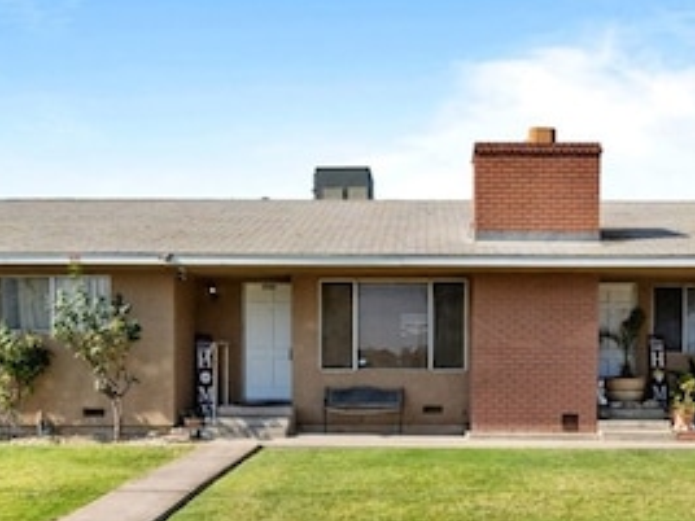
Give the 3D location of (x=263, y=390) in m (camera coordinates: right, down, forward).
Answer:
(-1.44, 2.27, 15.05)

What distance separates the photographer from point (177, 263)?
1333cm

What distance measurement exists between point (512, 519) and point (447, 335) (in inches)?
281

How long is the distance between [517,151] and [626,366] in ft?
13.4

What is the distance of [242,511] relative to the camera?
7.69 m

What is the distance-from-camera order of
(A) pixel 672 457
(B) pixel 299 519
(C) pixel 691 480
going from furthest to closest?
1. (A) pixel 672 457
2. (C) pixel 691 480
3. (B) pixel 299 519

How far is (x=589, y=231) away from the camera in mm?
14399

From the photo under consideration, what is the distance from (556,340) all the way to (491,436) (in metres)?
1.82

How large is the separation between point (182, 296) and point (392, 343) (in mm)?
3480

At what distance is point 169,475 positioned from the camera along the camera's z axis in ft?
32.1

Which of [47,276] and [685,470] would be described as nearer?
[685,470]

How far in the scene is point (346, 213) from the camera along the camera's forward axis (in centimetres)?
1833

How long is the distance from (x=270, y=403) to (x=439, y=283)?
351 centimetres

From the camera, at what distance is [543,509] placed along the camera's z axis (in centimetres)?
760

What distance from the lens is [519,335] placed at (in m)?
13.5

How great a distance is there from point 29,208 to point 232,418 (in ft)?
25.8

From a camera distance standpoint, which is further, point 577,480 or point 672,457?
point 672,457

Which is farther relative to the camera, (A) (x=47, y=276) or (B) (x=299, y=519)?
(A) (x=47, y=276)

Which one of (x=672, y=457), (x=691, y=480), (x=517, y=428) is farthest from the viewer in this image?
(x=517, y=428)

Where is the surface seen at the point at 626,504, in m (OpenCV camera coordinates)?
(2.60, 2.26, 7.75)

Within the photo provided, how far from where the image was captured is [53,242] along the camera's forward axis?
47.6ft

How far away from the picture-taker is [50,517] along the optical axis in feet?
25.3

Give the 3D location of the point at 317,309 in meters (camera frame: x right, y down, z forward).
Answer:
(-0.47, 0.83, 14.28)
